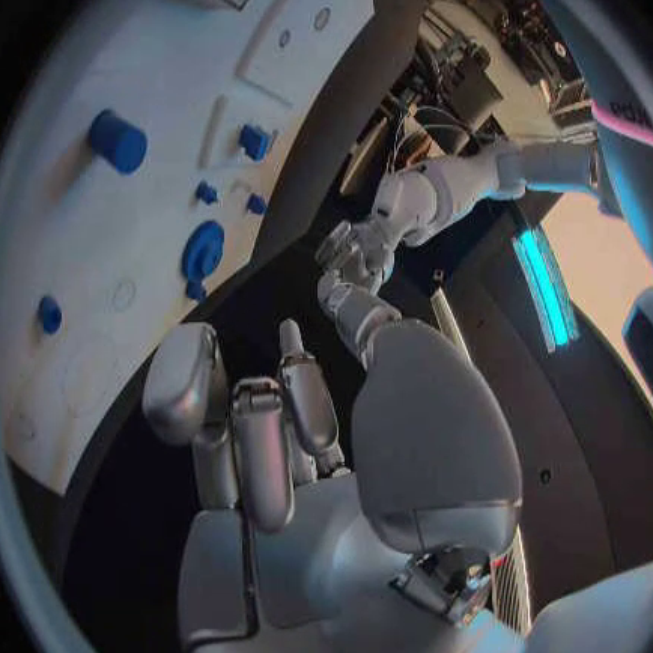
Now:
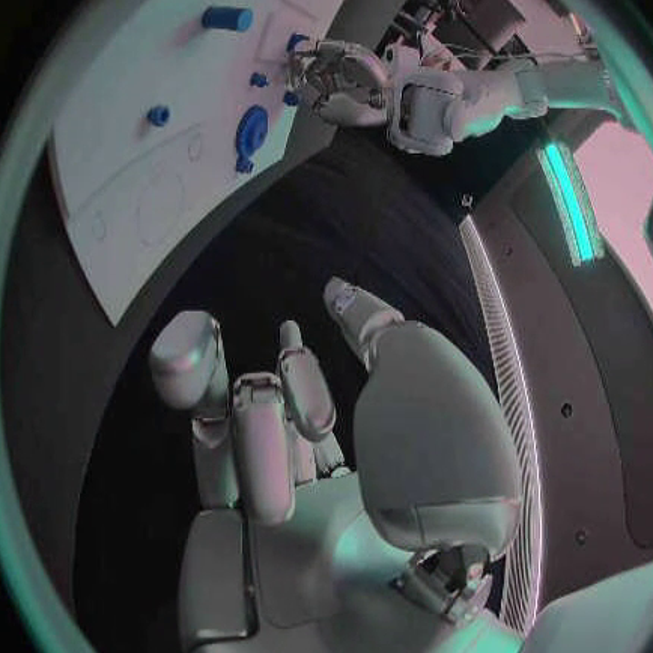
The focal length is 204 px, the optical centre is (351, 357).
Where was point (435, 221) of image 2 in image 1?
[408, 299]
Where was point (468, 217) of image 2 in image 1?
[440, 290]
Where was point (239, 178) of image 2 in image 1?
[191, 303]
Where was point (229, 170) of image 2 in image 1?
[177, 299]
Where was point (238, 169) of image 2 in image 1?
[188, 295]
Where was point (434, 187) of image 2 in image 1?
[407, 263]
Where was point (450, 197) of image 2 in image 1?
[422, 273]
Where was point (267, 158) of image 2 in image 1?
[227, 269]
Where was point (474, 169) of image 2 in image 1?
[445, 244]
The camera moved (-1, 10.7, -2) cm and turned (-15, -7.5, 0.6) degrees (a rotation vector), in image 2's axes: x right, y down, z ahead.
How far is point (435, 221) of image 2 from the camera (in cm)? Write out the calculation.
Same point in image 1: (408, 299)
Lens distortion: too large to triangulate
Depth by eye ≈ 193.5 cm
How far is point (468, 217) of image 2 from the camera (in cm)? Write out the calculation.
Same point in image 1: (440, 290)
Lens distortion: too large to triangulate
Depth by eye ≈ 245.9 cm
